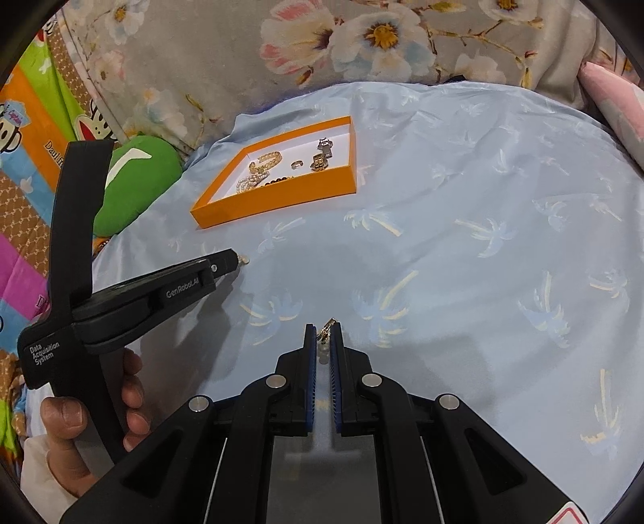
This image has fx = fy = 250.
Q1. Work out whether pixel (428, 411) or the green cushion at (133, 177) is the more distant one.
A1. the green cushion at (133, 177)

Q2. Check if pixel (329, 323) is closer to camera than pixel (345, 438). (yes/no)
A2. no

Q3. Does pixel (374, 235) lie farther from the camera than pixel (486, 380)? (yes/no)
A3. yes

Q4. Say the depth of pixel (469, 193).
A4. 190 mm

